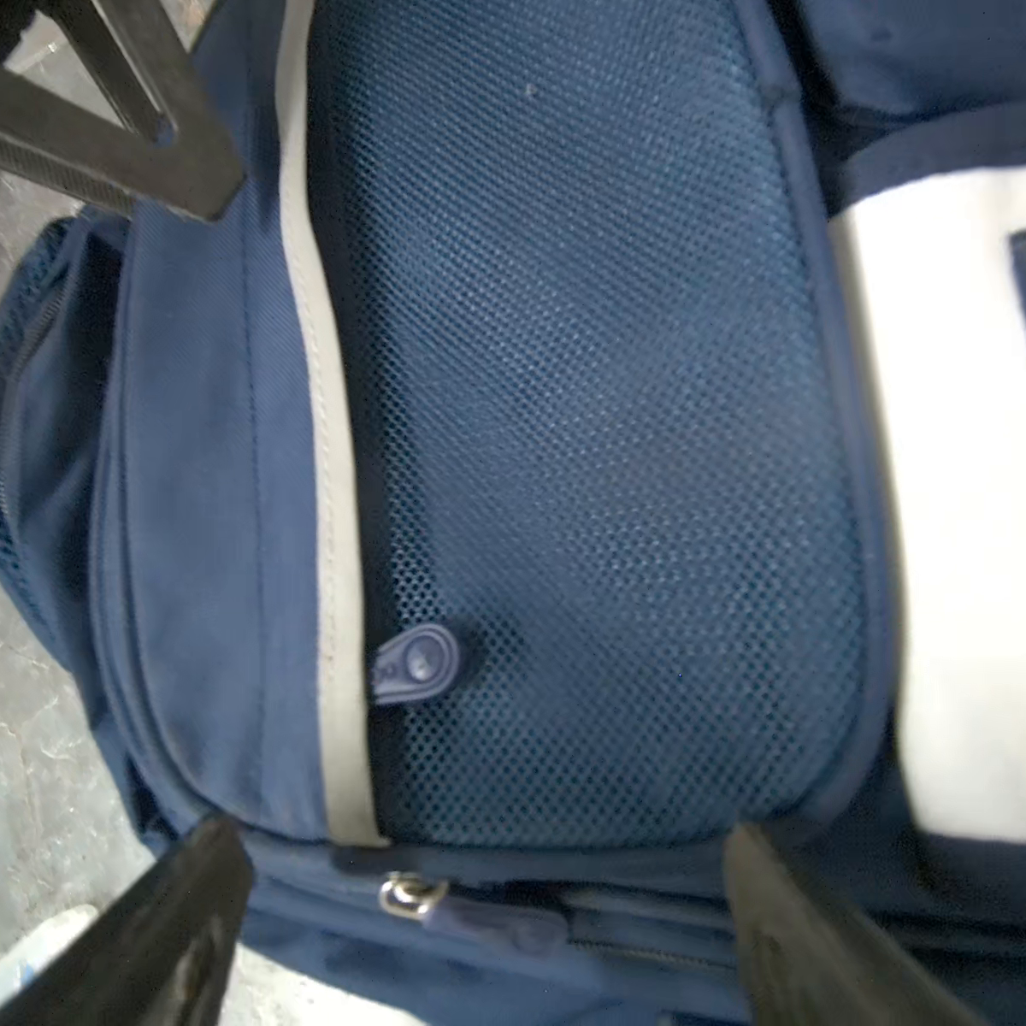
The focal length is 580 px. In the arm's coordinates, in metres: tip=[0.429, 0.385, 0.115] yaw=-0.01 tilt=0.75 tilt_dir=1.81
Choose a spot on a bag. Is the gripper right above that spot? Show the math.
Bag: at (573, 468)
Spot straight below the gripper: (495, 825)
Offset right in the image ≈ 0.017 m
Offset up in the image ≈ 0.061 m
Image right, in the arm's axes = (cos(yaw), sin(yaw)) = (cos(-0.01), sin(-0.01)) = (1.000, -0.010)
Image up, in the arm's axes = (-sin(yaw), cos(yaw)) = (0.010, 1.000)
Move = offset right × image right + offset up × image up = 0.017 × (1.000, -0.010) + 0.061 × (0.010, 1.000) = (0.018, 0.061) m
Target = tip + move = (0.429, 0.385) + (0.018, 0.061) = (0.447, 0.446) m
Length of the move = √(0.018² + 0.061²) = 0.064 m
Lined up (within 0.02 m)? 0.064 ≥ 0.02, so no
